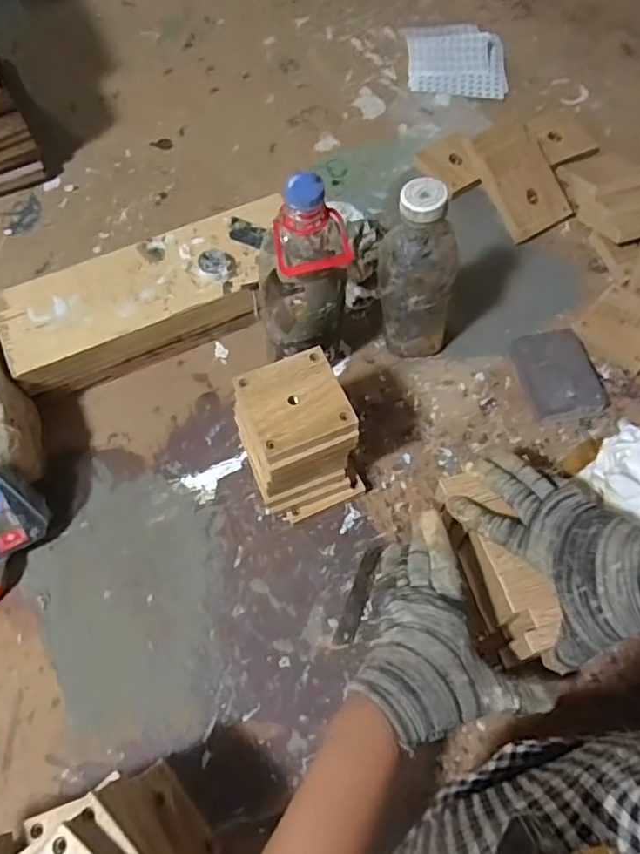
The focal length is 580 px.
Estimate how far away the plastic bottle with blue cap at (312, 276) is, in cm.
55.4
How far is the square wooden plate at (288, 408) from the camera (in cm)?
48.6
